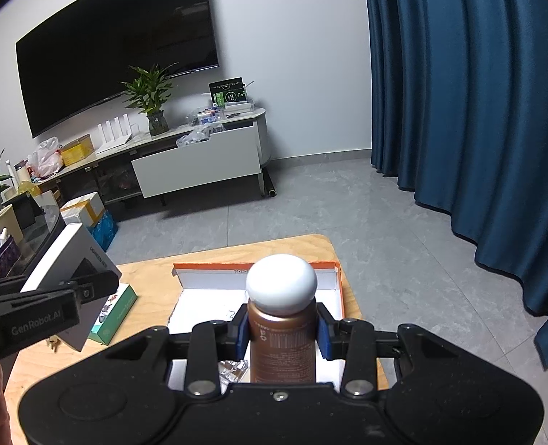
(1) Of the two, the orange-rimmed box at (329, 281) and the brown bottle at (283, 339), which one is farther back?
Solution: orange-rimmed box
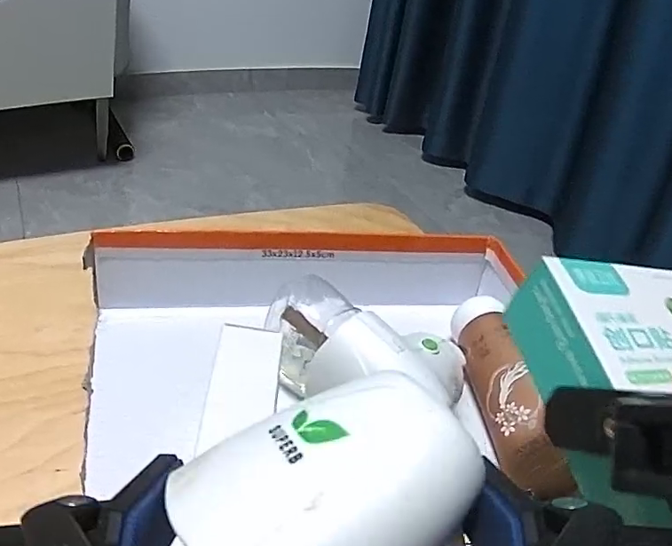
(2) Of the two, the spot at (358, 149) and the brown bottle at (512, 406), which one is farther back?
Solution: spot at (358, 149)
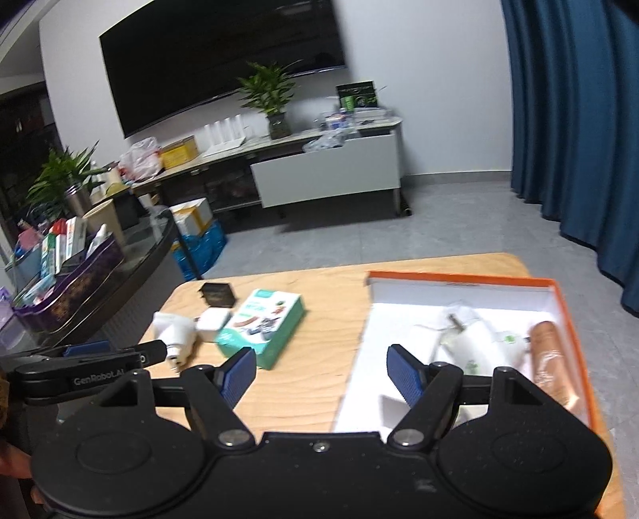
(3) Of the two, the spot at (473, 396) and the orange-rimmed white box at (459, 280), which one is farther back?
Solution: orange-rimmed white box at (459, 280)
